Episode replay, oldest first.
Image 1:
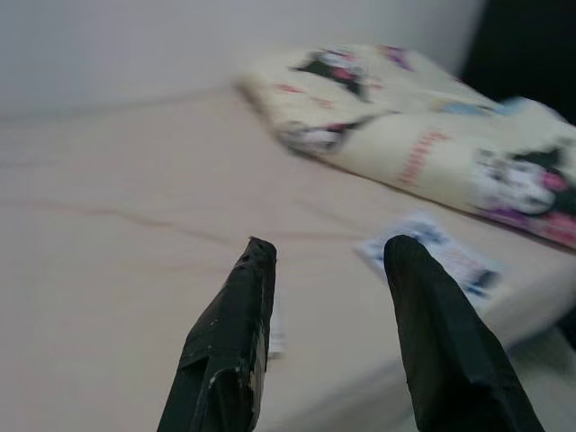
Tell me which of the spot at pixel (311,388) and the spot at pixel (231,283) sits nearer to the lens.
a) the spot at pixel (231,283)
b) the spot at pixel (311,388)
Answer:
a
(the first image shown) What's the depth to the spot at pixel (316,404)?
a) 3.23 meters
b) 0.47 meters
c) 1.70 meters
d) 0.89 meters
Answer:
b
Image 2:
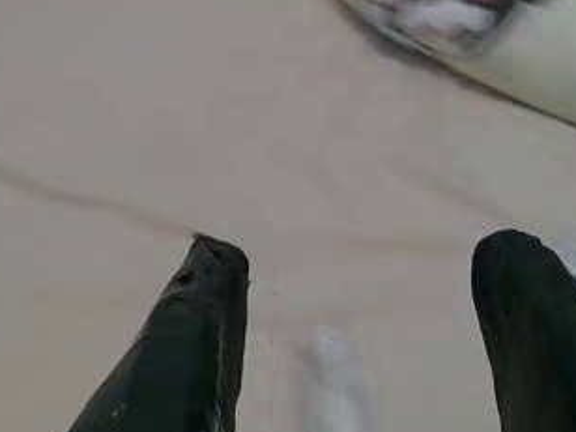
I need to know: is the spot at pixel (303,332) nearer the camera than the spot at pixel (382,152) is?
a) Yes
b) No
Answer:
a
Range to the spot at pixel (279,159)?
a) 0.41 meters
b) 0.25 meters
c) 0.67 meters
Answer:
c
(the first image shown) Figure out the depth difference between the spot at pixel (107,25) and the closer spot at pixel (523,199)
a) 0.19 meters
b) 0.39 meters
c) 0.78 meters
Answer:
a
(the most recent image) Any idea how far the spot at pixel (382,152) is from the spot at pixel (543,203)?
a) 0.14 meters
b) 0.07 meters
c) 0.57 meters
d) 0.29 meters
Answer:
a
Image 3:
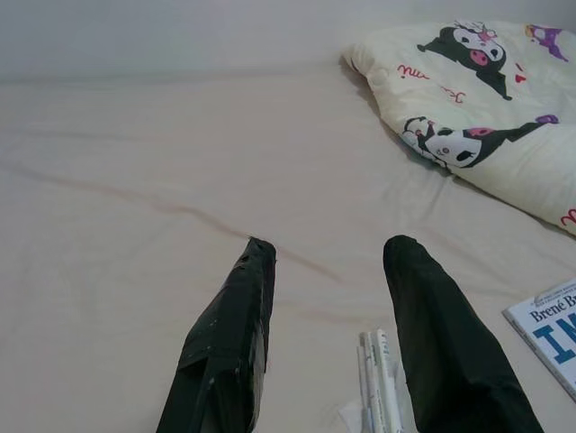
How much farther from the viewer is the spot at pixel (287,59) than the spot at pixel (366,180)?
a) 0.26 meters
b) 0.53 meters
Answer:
a
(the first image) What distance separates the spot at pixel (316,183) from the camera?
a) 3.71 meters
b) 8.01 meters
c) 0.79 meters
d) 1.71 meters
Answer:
c
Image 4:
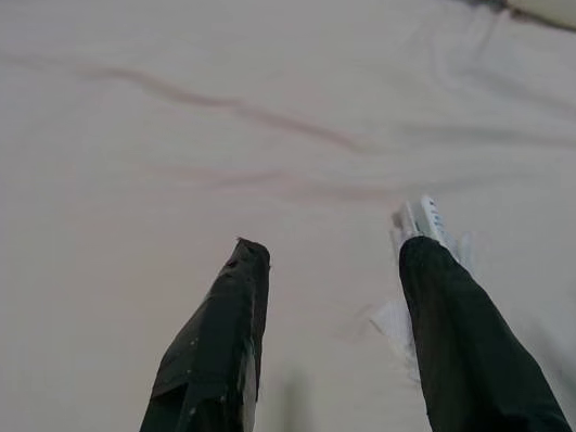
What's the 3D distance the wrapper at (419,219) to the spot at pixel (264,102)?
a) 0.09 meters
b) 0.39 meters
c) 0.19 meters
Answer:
c
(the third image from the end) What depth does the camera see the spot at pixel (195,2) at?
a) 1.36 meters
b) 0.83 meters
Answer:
b
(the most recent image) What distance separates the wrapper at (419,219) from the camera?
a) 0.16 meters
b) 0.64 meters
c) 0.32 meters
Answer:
c
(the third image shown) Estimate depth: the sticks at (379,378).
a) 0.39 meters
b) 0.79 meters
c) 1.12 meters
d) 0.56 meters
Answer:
a
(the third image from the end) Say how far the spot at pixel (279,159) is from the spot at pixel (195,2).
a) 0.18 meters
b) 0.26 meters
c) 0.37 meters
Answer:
b
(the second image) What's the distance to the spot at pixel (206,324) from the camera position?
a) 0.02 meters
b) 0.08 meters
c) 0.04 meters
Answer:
b
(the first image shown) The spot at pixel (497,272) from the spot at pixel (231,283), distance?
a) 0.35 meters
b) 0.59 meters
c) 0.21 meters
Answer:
b
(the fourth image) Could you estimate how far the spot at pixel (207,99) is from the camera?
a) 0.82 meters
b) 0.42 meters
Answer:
b
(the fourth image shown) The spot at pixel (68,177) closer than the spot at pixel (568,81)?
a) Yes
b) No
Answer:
a
